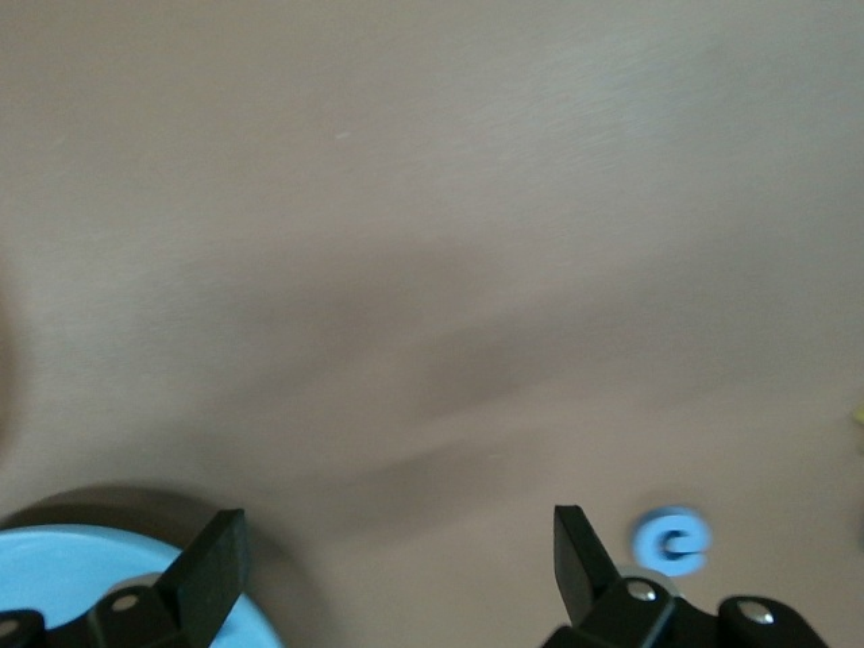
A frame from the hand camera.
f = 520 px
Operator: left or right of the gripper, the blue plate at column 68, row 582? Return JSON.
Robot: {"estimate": "left"}
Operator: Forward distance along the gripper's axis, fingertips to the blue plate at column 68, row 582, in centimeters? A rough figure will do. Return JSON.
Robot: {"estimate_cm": 7}
